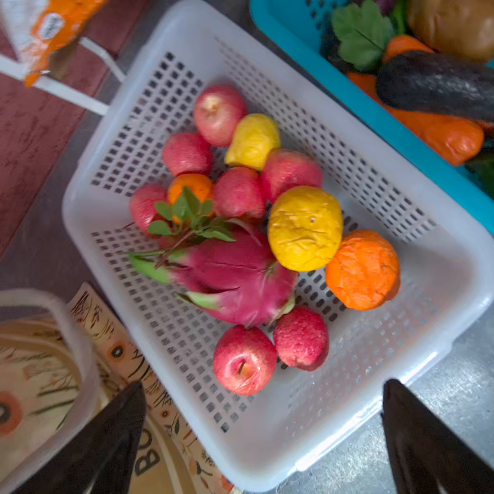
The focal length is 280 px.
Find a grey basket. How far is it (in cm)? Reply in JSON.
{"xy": [469, 274], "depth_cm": 17.1}
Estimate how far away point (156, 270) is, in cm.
29.2
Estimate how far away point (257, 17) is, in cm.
22.7
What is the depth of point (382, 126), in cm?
18.9
